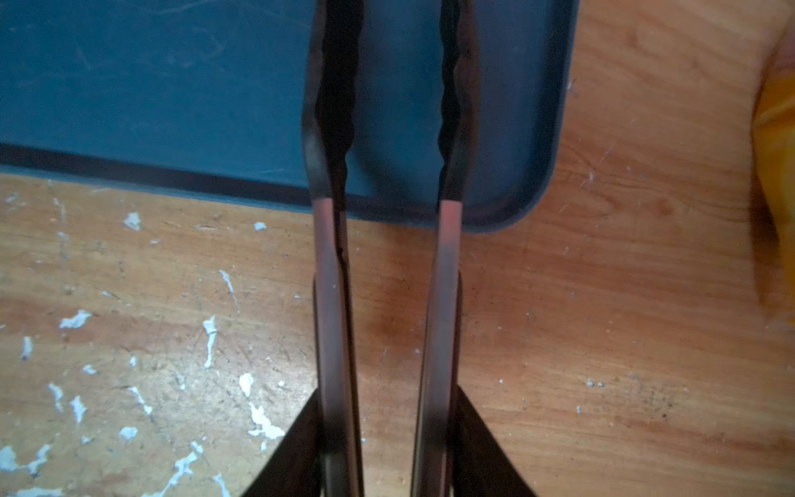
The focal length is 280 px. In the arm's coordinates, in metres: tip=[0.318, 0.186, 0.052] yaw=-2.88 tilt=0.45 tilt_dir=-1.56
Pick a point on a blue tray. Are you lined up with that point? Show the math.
Blue tray: pixel (153, 94)
Where the gripper would land: (381, 353)
Gap right in the picture: about -0.093 m
Gap up in the picture: about 0.105 m
Picture right, in the arm's axes = (cos(yaw), sin(yaw)) = (cos(-2.88), sin(-2.88)) = (-0.966, -0.259)
Picture up, in the arm's axes = (-sin(yaw), cos(yaw)) = (0.259, -0.966)
Move = gap right * picture right + gap up * picture up = -0.093 * (-0.966, -0.259) + 0.105 * (0.259, -0.966) = (0.117, -0.077) m
New position = tip + move = (0.318, 0.186) + (0.117, -0.077) = (0.435, 0.109) m
Distance to move = sqrt(0.117^2 + (-0.077)^2) = 0.140 m
Lined up (within 0.02 m)? 0.140 >= 0.02, so no
